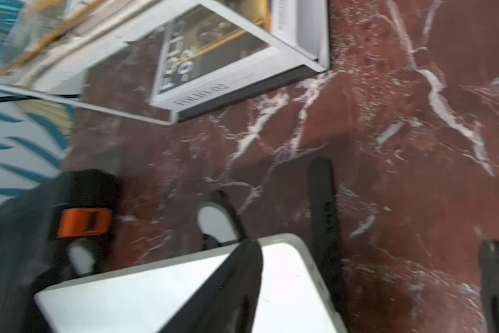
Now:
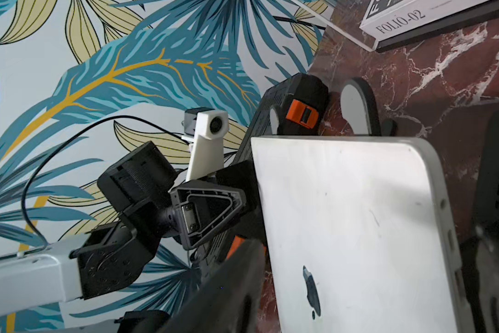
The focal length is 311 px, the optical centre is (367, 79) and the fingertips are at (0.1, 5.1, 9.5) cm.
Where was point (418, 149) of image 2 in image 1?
[290, 243]
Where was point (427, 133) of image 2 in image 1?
[259, 192]
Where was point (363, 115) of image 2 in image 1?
[226, 226]
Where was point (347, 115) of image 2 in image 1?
[209, 232]
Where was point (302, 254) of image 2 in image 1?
out of view
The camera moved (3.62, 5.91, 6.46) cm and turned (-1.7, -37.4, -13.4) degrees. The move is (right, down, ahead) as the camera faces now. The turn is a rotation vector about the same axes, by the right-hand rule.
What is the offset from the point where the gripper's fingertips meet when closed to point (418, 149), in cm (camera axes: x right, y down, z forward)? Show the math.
In image 1: (290, 243)
Lens distortion: small, but non-square pixels can throw off triangulation
Depth ≈ 11.1 cm
Right of the camera ≈ 1.8 cm
Down from the camera ≈ 2.3 cm
Offset = (right, down, depth) - fingertips = (1.8, 2.3, 11.1) - (0.1, 5.1, 9.5) = (1.7, -2.8, 1.6) cm
Between the fingers? no
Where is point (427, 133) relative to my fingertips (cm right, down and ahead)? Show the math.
In image 1: (259, 192)
Lens distortion: small, but non-square pixels can throw off triangulation
Depth ≈ 32.3 cm
Right of the camera ≈ 6.3 cm
Down from the camera ≈ 5.3 cm
Offset = (right, down, depth) - fingertips = (6.3, 5.3, 32.3) - (0.1, 5.1, 9.5) = (6.2, 0.2, 22.8) cm
Between the fingers? no
